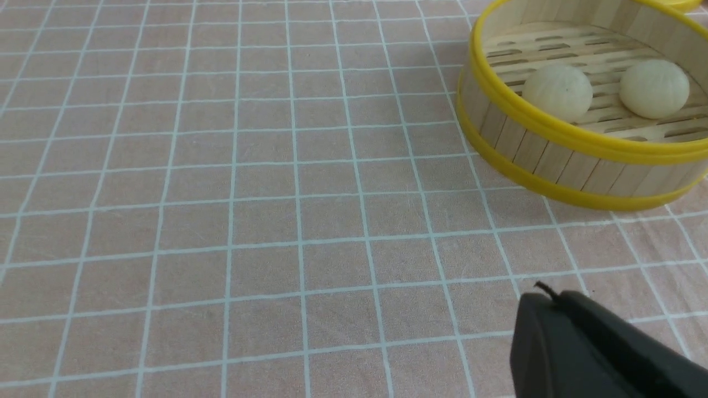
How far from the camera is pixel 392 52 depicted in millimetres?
494

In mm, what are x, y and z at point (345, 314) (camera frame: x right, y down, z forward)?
(-7, 70, 319)

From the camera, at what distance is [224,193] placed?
376mm

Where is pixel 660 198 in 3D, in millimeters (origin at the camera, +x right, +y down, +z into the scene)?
(227, -5, 377)

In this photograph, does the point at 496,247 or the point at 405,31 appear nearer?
the point at 496,247

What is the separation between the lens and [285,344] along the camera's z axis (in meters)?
0.31

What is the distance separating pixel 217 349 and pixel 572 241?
0.26 m

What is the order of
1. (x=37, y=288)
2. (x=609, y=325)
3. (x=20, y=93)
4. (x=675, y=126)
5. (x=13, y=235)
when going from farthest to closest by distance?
(x=20, y=93)
(x=675, y=126)
(x=13, y=235)
(x=37, y=288)
(x=609, y=325)

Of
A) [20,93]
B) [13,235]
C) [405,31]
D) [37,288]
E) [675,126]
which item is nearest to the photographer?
[37,288]

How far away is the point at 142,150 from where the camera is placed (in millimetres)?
399

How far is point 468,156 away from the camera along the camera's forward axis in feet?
1.35

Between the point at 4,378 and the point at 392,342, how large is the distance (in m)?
0.23

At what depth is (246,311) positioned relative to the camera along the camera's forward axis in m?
0.32

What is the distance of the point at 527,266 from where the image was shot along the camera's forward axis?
13.73 inches

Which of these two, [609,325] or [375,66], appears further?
[375,66]

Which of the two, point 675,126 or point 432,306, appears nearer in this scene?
point 432,306

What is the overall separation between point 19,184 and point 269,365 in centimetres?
24.0

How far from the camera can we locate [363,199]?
1.241 feet

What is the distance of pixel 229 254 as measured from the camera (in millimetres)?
343

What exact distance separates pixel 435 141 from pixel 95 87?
30.2 centimetres

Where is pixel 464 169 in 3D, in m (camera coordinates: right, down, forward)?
(0.087, -0.029, 0.403)

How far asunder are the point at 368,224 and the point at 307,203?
49 mm

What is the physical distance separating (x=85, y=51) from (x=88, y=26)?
0.04m
